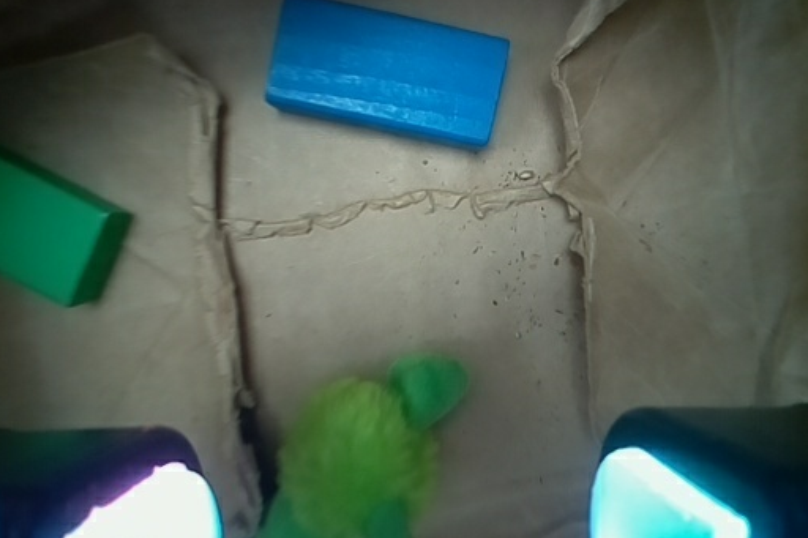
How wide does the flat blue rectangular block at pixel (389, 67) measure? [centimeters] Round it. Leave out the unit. 3
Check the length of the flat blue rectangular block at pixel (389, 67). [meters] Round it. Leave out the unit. 0.06
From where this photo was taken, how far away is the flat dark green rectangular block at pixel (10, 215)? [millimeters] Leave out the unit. 140
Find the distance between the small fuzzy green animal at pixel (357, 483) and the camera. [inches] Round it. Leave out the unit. 5
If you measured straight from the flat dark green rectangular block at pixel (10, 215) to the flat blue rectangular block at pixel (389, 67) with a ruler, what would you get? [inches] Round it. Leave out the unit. 4
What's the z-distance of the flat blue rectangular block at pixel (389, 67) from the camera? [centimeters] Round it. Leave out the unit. 14
